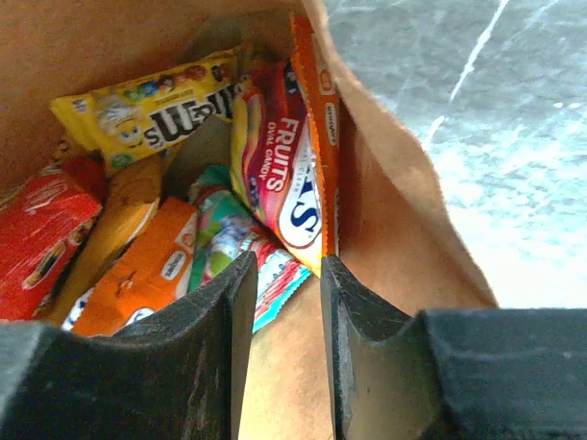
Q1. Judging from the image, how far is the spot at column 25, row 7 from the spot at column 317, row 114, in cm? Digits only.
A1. 13.5

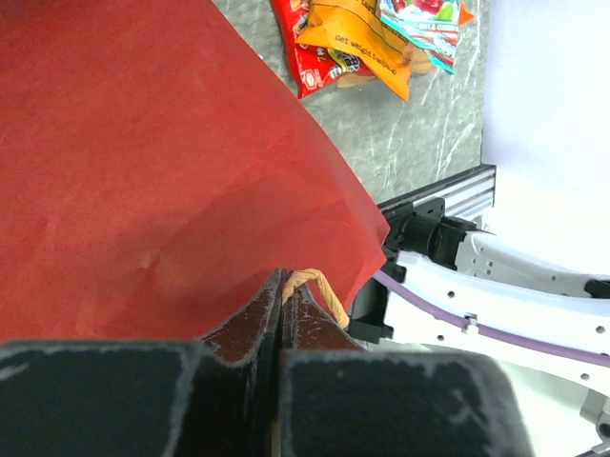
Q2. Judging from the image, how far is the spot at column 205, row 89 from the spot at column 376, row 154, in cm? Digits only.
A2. 40.5

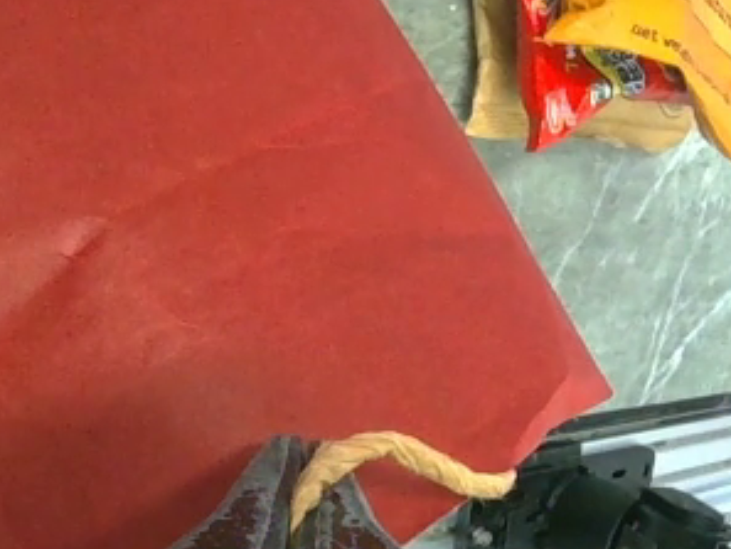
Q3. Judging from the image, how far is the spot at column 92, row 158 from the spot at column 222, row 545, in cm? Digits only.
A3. 11.6

